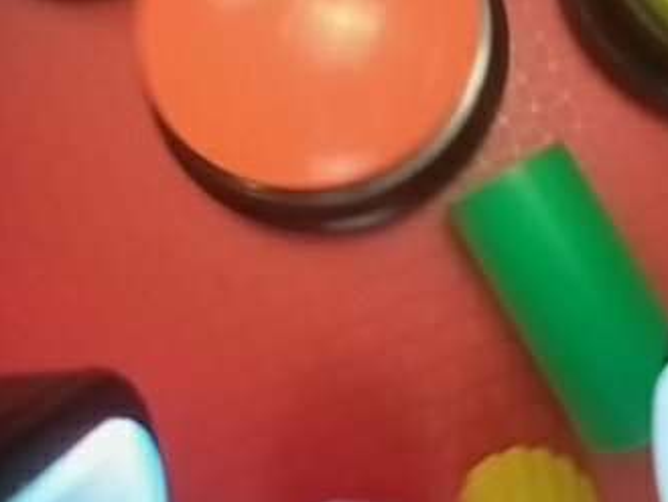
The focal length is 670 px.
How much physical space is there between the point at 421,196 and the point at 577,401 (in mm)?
59

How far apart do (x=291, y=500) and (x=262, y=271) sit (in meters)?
0.057

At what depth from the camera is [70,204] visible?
7.08 inches

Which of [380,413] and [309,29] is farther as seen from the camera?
[380,413]

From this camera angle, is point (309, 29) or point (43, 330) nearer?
point (309, 29)

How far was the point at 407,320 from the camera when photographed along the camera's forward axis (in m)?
0.171

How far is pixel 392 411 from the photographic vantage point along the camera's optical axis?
0.171 m

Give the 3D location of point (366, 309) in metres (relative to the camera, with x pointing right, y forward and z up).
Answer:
(0.008, 0.172, -0.015)

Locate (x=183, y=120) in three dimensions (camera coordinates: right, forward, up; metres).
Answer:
(-0.032, 0.142, 0.027)

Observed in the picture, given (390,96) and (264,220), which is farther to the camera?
(264,220)

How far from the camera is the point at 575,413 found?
0.149m

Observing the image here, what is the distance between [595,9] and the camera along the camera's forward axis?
14.9 centimetres

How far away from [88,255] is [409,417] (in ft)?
0.300

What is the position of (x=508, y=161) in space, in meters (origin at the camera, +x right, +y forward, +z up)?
(0.044, 0.167, 0.022)

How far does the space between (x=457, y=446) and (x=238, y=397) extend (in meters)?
0.056

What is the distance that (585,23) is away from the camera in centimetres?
15.4

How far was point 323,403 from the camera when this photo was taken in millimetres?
173

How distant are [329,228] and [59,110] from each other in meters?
0.079

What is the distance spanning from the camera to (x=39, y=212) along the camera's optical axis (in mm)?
181

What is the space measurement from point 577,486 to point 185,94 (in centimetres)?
12.0

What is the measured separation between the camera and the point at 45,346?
181mm
